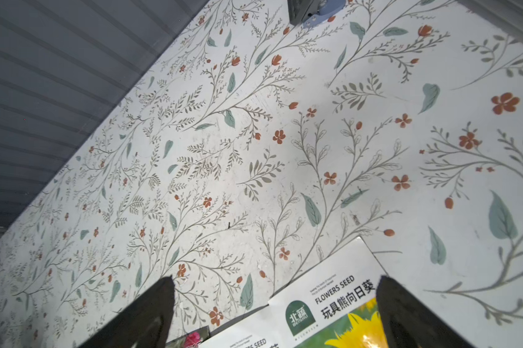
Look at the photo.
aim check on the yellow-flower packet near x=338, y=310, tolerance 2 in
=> no
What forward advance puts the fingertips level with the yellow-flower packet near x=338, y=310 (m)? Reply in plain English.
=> The forward distance from the fingertips along the approach axis to the yellow-flower packet near x=338, y=310 is 0.053 m.
